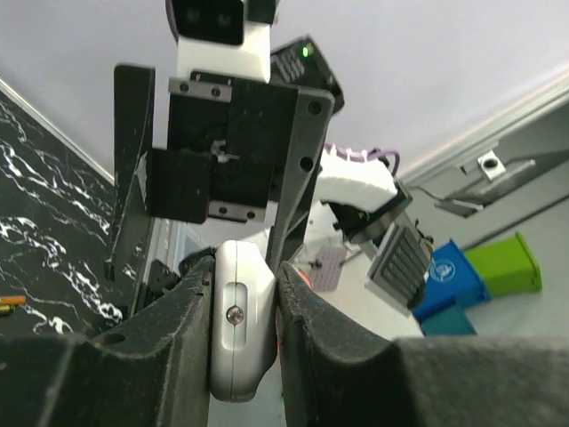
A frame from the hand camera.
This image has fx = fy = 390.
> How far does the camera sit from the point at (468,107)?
0.838 m.
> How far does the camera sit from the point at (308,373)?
0.065 m.
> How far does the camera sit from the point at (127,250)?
0.200 m.
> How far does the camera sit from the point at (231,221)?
0.272 m.
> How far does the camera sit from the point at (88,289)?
0.529 m.
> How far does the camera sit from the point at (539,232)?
2.953 m.
